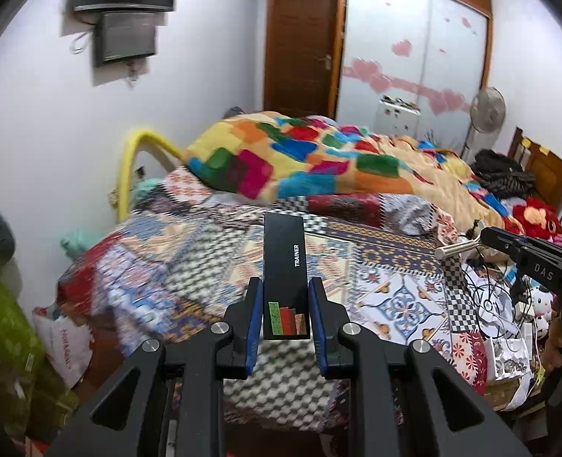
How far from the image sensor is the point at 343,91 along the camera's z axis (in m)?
1.838

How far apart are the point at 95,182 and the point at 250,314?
1.263 m

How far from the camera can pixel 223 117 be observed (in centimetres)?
203.0

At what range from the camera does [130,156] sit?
3.355 feet

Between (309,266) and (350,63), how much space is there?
81.32 inches

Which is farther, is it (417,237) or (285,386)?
(417,237)

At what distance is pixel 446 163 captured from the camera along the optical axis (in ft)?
3.333

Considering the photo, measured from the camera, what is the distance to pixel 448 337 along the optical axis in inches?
12.21

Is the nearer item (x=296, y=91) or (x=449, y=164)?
(x=449, y=164)

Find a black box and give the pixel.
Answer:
[285,263]

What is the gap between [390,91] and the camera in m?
1.703

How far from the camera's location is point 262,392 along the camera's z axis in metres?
0.313

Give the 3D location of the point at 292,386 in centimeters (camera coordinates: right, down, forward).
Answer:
(1.7, 26.3, 31.9)

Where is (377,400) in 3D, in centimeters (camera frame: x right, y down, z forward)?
(2.5, 4.6, 4.4)

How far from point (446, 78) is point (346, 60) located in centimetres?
101.1

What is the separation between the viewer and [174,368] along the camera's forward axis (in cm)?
6.1

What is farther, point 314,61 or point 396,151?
point 314,61

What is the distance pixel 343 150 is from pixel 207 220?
68.2 centimetres
